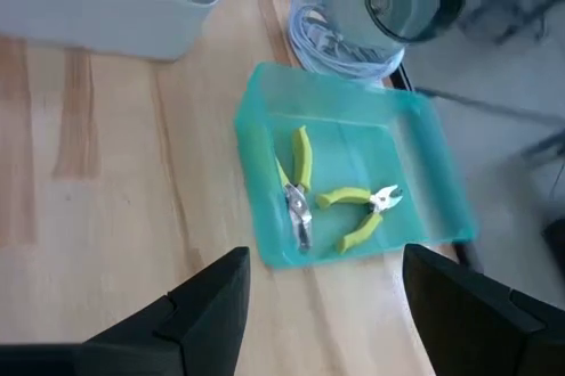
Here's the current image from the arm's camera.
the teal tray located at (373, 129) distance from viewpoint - 0.49 m.
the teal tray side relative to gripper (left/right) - Right.
